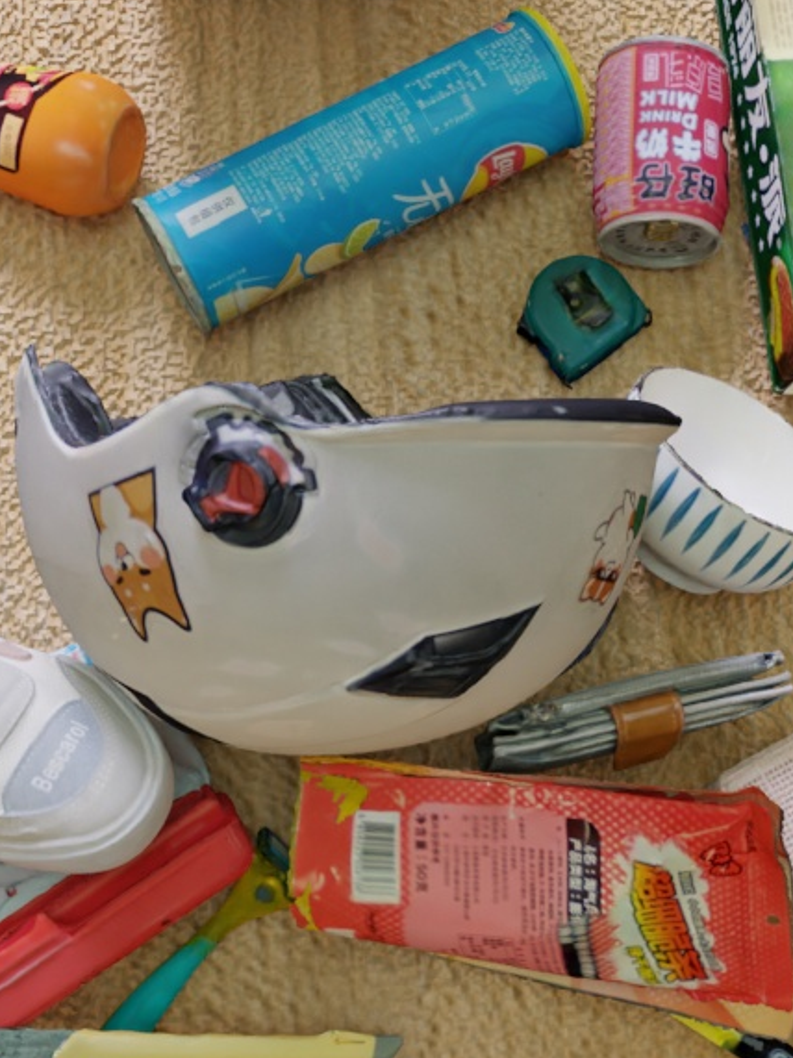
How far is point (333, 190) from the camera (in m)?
0.770
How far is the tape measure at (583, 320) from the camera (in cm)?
82.3
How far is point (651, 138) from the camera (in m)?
0.789
